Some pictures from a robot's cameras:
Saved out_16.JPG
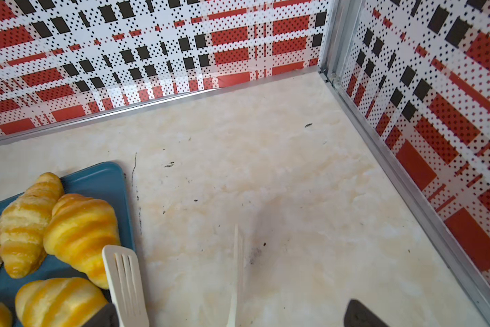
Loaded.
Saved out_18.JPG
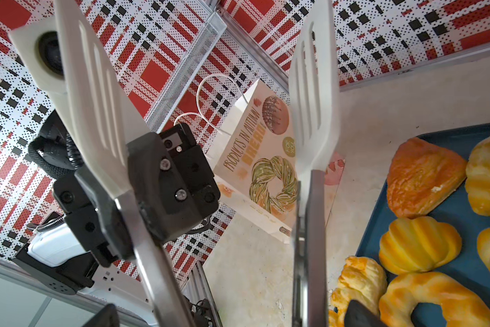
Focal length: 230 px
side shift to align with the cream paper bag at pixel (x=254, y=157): 51mm to the right.
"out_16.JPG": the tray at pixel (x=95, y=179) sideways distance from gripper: 206mm to the left.
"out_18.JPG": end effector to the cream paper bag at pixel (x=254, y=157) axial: 328mm.
